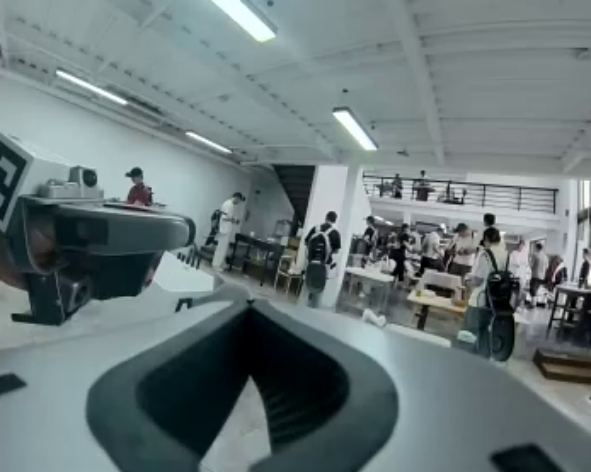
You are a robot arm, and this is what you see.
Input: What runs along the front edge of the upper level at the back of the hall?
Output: A dark railing
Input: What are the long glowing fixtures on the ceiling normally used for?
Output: Lighting the room
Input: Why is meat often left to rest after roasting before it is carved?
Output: Resting helps the meat hold on to its juices when it is cut.
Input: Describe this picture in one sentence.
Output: A wide-angle view past a dark gripper shows a bright white hall where many people stand around tables, some wearing backpacks, with a railed upper level behind them.
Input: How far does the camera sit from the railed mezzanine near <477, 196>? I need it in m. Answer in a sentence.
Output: Seen from the camera, the railed mezzanine near <477, 196> lies at a depth of 6.0 m.
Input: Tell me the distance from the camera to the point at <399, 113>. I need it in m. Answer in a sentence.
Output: The distance from the camera to the point at <399, 113> is 2.9 m.
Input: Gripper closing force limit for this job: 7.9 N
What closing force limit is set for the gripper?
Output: 7.9 N
